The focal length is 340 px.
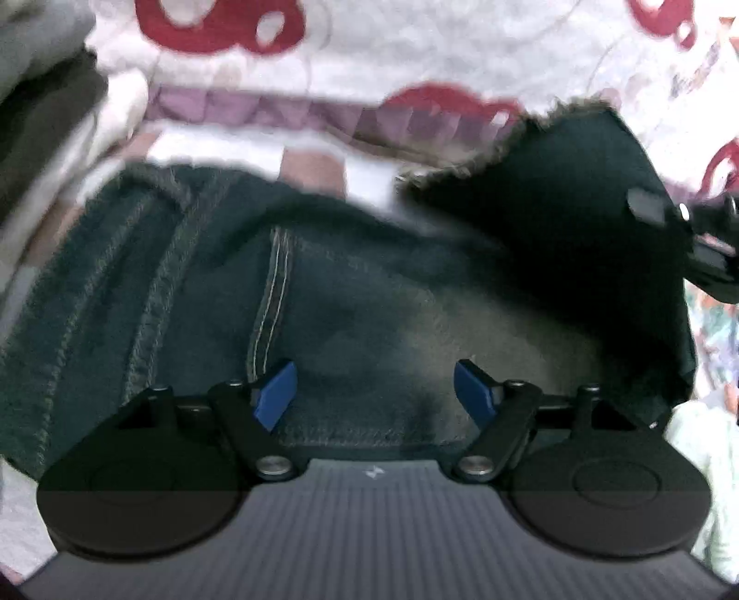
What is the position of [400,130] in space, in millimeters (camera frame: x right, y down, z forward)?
(36, -198, 396)

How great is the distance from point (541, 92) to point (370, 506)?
0.489 meters

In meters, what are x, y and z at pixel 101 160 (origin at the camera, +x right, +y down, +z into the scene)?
(-0.252, -0.121, 0.231)

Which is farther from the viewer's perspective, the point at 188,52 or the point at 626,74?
the point at 626,74

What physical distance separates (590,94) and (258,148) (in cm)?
45.3

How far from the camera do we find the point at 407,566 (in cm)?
3.9

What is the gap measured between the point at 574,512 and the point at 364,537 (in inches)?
1.45

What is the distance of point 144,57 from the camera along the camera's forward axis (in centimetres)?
25.7

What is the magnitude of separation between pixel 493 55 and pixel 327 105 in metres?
0.213

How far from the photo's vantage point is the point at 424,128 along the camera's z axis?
39.5 centimetres

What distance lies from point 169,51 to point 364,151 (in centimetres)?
27.3

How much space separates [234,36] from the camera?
0.284 metres

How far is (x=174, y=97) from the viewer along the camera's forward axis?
29.7 centimetres

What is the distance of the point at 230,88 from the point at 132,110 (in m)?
0.116

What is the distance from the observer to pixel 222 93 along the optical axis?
315 mm

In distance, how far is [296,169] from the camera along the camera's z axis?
0.323 m

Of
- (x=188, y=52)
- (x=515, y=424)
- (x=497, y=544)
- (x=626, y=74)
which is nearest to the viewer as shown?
(x=497, y=544)

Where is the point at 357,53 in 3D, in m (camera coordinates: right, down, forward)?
(-0.016, -0.268, 0.323)

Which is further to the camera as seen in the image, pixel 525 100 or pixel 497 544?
pixel 525 100

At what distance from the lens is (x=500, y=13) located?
286 mm

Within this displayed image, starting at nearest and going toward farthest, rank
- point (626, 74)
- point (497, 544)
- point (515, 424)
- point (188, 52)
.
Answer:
point (497, 544), point (515, 424), point (188, 52), point (626, 74)

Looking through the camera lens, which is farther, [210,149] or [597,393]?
[210,149]

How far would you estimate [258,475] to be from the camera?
0.059m
